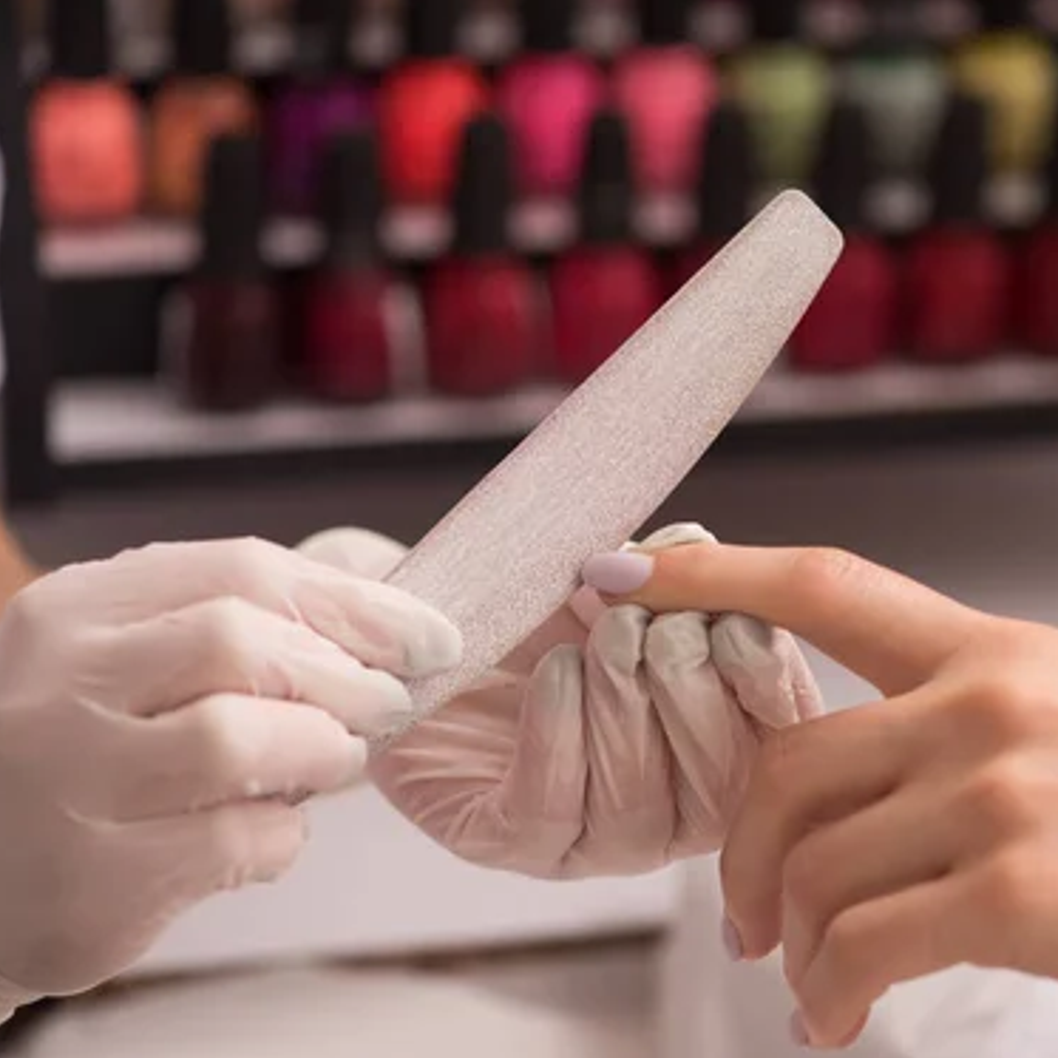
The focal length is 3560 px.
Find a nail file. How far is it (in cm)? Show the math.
Location: (616, 443)
Endpoints: (412, 687), (821, 216)
Span in pixels = √((821 - 412)² + (687 - 216)²) = 624 px
True span ≈ 11.9 cm
Distance from the camera = focal length × true span / span in pixels = 3560 × 11.9 / 624 = 67.9 cm
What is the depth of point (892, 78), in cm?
119.5
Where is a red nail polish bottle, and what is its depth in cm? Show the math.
Location: (483, 282)
Endpoints: (480, 395), (486, 114)
Span in pixels = √((486 - 480)² + (395 - 114)²) = 281 px
True span ≈ 9.1 cm
Distance from the camera = focal length × true span / span in pixels = 3560 × 9.1 / 281 = 115.3 cm
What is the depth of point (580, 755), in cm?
68.8
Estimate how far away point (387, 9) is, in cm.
118.5
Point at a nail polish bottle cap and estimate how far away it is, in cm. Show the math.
Location: (234, 208)
Endpoints: (228, 276), (236, 134)
Span in pixels = √((236 - 228)² + (276 - 134)²) = 142 px
True span ≈ 4.5 cm
Distance from the camera = focal length × true span / span in pixels = 3560 × 4.5 / 142 = 112.8 cm
